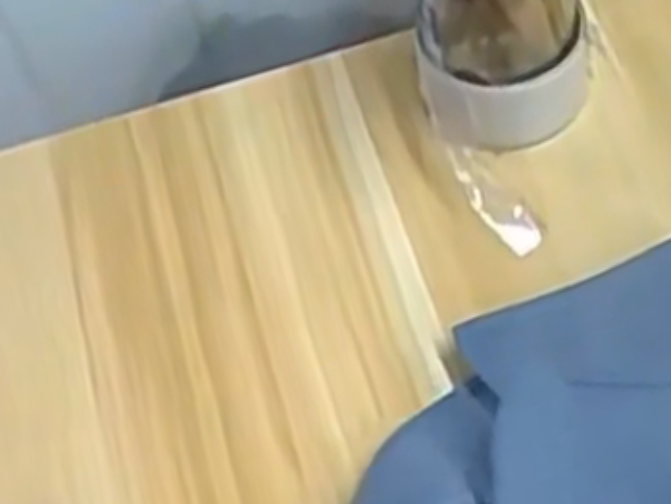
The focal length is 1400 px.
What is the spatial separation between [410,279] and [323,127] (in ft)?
0.304

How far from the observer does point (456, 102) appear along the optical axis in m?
0.660

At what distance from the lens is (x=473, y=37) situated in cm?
71.5

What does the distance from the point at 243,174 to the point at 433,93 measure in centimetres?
10.9

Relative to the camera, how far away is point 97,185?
708mm

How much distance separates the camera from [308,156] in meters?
0.703

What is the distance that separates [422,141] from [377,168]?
0.029 metres

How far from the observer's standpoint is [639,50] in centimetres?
70.5

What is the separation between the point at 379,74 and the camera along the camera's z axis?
0.703 metres

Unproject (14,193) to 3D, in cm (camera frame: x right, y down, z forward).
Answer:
(-15.8, -2.9, 70.9)

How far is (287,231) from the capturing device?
69.6 centimetres

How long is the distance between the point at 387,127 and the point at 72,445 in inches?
8.40

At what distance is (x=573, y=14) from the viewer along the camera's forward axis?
0.655 metres

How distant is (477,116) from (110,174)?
18.9cm

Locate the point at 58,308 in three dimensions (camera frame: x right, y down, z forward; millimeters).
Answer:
(-135, 27, 700)

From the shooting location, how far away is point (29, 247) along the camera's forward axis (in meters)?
0.706

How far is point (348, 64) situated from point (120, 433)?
0.704 feet

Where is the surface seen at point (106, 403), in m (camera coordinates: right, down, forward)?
(-0.108, 0.072, 0.681)
